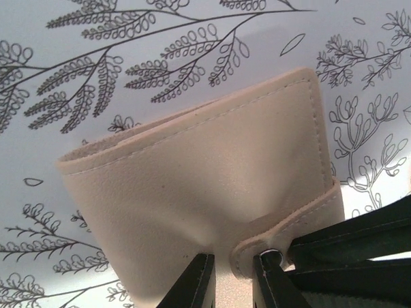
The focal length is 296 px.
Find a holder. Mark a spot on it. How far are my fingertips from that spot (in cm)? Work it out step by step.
Where the fingertips would meet: at (235, 269), depth ~ 9.5 cm
Holder: at (212, 170), depth ~ 8.2 cm
Forward = object depth - fingertip depth = 8.2 - 9.5 = -1.3 cm
Right of the fingertips ~ -0.7 cm
Down from the fingertips ~ -3.2 cm
Distance = sqrt(forward**2 + right**2 + down**2) = sqrt((-1.3)**2 + (-0.7)**2 + (-3.2)**2) = 3.5 cm
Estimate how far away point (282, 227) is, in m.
0.098
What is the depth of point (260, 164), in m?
0.088
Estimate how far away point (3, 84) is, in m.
0.071
